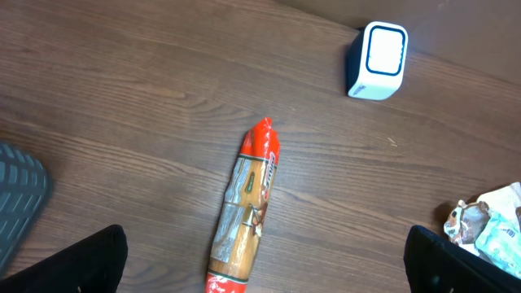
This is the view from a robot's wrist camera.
Moving the teal packet toward the grey basket at (26, 184): is that a move to the left or to the right in this view?

Left.

To place the grey basket at (26, 184) at the small white barcode scanner, which direction across the image would it travel, left or right?

Right.

which way does the small white barcode scanner move in the image to get to the teal packet, up or down?

Down.

hey, quick one: if someone slid the grey basket at (26, 184) over to the teal packet, would it be getting closer to the camera or farther from it?

Farther.

With the gripper camera view in mind, would the small white barcode scanner be narrower than 4 centimetres? Reply YES or NO.

NO.

